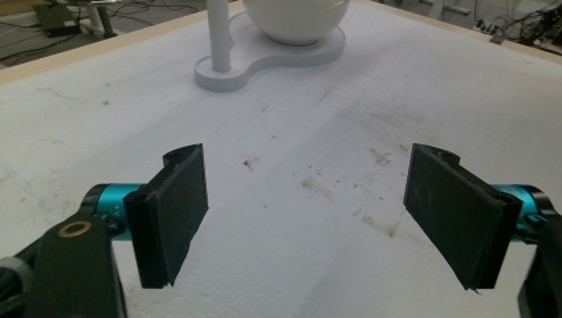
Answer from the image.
the spot at pixel (x=178, y=92) depth value	29.9 cm
distance camera to the spot at pixel (x=188, y=117)	27.1 cm
depth to the spot at pixel (x=526, y=13)	264.8 cm
the spot at pixel (x=16, y=62) depth estimate	147.2 cm
camera-to-spot at pixel (x=499, y=17) distance	275.6 cm
the spot at pixel (x=343, y=172) range from camera	23.9 cm
the spot at pixel (x=49, y=160) depth estimate	21.9 cm
